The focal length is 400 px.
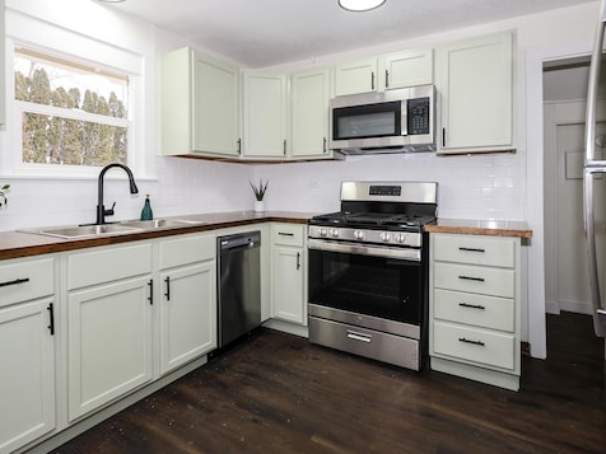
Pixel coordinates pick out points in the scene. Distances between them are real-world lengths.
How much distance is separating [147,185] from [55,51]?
1.02 metres

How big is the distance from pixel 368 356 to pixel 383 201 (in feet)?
4.09

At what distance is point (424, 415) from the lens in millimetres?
2124

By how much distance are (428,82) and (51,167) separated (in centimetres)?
257

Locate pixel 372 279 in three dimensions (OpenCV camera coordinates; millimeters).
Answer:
(472, 361, 2766)

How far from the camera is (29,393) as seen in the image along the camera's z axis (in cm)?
160

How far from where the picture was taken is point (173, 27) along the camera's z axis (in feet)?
9.99

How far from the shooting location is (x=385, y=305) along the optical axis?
8.97 ft

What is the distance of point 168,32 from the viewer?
3.12 metres

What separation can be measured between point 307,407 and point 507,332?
4.15 feet

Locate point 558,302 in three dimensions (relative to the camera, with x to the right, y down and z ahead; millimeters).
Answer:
(2484, 738, 4035)

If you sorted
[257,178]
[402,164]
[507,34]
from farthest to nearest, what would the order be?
[257,178] > [402,164] > [507,34]

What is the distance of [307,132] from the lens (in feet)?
11.2

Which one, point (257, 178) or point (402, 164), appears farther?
point (257, 178)

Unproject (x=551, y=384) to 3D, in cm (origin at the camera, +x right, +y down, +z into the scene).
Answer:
(151, 96, 250)

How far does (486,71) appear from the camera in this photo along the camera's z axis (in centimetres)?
273

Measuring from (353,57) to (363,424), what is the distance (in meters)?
2.97

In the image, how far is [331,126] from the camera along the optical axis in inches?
126

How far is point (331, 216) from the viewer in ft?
10.0

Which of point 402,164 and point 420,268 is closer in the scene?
point 420,268

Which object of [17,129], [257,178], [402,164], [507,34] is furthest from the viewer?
[257,178]

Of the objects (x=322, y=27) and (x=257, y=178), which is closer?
(x=322, y=27)

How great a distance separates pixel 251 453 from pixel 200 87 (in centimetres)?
249
